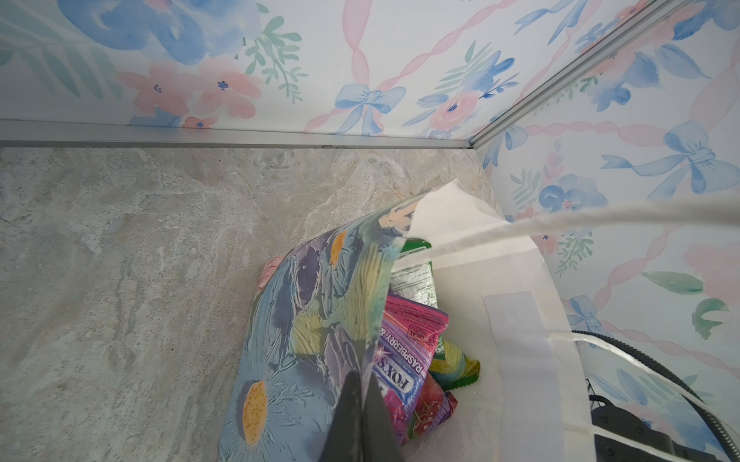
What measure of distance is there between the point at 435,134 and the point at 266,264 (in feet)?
1.865

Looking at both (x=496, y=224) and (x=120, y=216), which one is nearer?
(x=496, y=224)

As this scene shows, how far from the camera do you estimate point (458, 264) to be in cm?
23.9

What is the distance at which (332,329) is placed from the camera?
0.114 meters

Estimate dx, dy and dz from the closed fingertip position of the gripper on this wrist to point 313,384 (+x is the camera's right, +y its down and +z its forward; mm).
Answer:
(-22, 12, 24)

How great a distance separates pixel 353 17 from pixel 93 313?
1.310 feet

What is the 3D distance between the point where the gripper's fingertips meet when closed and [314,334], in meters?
0.042

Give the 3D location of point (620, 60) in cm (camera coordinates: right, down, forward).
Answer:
(58.0, -37.2, 58.7)

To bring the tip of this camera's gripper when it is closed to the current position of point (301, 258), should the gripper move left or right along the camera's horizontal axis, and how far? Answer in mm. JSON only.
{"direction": "left", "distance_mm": 40}

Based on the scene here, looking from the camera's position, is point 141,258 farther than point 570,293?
No

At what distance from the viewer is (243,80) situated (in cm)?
32.8

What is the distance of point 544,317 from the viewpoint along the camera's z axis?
20.9cm

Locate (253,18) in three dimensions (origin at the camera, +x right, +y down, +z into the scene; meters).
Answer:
(-0.116, -0.212, 0.270)

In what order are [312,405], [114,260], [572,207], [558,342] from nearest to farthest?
[312,405] < [558,342] < [114,260] < [572,207]

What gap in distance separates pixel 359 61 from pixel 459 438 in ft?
1.424

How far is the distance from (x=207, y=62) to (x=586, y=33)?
0.728 meters

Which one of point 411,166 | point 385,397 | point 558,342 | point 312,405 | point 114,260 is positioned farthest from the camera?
point 411,166

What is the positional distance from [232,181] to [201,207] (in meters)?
0.053

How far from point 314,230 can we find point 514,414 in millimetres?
306

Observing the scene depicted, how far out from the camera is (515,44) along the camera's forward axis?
491mm

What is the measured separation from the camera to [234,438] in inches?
6.91

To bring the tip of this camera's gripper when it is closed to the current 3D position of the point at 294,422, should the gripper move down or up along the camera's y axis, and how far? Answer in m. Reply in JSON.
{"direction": "down", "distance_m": 0.032}

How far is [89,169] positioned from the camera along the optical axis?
26.9 cm

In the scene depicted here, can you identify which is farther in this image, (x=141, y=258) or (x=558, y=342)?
(x=141, y=258)

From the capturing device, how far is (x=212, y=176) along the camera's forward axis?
13.19 inches

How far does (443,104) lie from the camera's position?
575mm

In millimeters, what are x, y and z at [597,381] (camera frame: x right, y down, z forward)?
(648, 379, 719)
